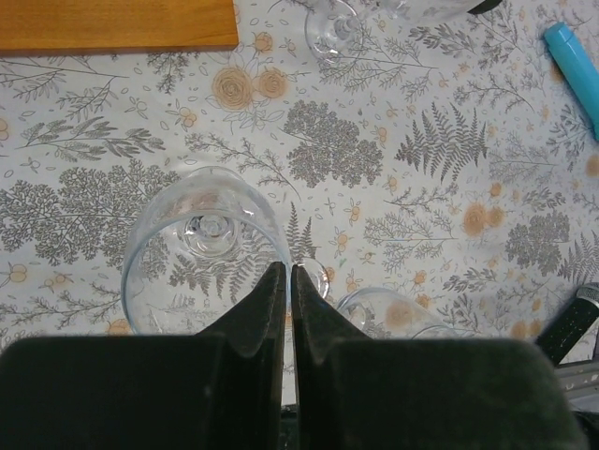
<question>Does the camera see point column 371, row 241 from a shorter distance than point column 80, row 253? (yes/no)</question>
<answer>no</answer>
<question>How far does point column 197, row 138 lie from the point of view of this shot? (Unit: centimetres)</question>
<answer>34.3 cm</answer>
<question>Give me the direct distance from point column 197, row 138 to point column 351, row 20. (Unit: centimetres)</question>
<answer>20.8 cm</answer>
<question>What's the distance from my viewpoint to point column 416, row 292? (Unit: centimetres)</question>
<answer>47.9 cm</answer>
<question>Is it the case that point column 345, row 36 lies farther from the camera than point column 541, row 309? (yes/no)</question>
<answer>no</answer>
